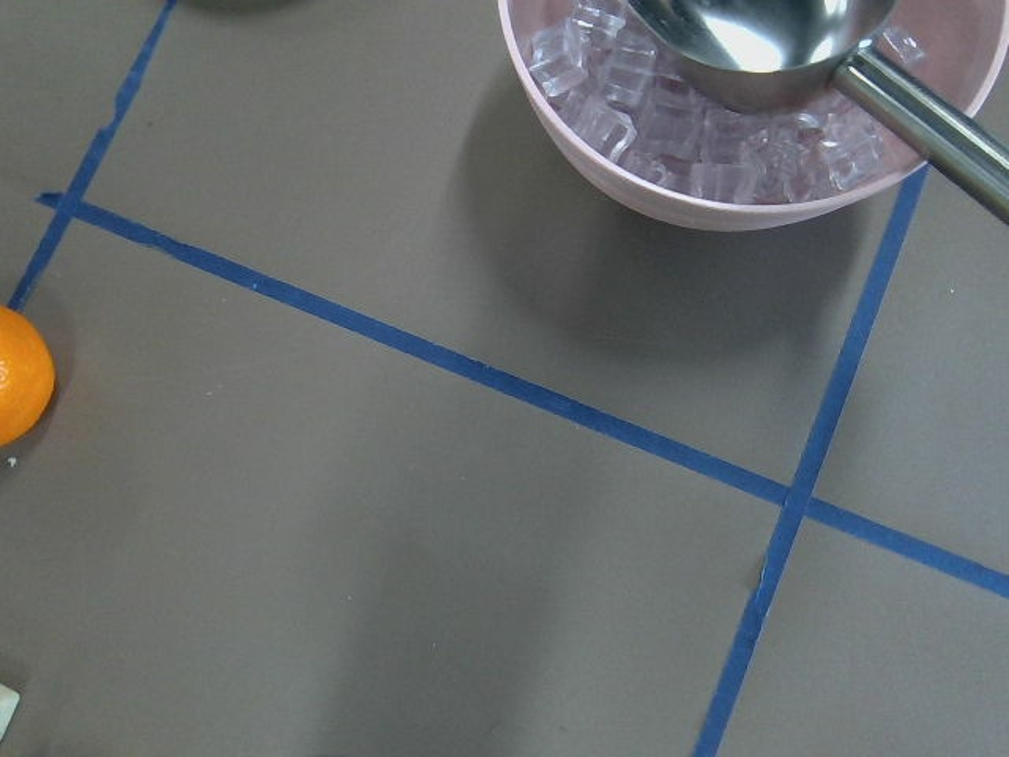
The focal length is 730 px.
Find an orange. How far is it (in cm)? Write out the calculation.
Pixel: (26, 361)
Edge pixels: (27, 320), (27, 429)
Apparent span = 429 − 320 = 109 px
True span ≈ 5.3 cm
Distance = focal length × true span / apparent span = 730 × 5.3 / 109 = 35.5 cm
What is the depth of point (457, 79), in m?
0.38
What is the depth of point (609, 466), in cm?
35.0
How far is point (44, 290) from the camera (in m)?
0.38
